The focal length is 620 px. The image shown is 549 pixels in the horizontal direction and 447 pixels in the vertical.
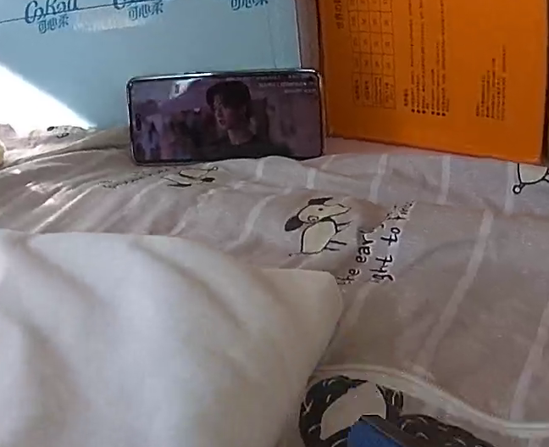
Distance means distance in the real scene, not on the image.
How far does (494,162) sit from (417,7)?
0.152 m

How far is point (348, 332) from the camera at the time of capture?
279 millimetres

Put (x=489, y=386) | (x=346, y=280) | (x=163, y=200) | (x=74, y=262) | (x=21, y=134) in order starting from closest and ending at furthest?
(x=489, y=386) < (x=74, y=262) < (x=346, y=280) < (x=163, y=200) < (x=21, y=134)

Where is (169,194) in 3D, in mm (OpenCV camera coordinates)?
(-68, -19, 412)

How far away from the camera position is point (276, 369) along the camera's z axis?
21.4 cm

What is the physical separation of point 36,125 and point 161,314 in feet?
1.273

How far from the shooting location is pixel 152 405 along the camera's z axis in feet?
0.647

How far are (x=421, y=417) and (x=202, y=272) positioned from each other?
4.07 inches

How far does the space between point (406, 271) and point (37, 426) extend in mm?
199

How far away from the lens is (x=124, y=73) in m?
0.517

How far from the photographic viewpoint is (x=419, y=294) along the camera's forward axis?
0.298 meters

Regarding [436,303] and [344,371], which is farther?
[436,303]

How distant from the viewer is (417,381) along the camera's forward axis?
242 mm

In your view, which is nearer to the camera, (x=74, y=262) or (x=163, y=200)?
(x=74, y=262)

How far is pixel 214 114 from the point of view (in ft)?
1.659

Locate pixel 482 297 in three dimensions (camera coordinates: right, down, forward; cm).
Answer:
(10.2, 3.4, 29.6)

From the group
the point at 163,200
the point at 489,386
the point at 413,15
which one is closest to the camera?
the point at 489,386

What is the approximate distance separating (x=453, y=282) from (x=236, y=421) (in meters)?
0.155

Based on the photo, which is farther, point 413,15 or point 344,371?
point 413,15

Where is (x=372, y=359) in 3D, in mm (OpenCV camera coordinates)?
(42, 55, 258)

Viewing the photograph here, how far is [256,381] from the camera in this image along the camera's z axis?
0.674 ft

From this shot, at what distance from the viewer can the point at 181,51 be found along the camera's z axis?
1.648 feet

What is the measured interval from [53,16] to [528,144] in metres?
0.406
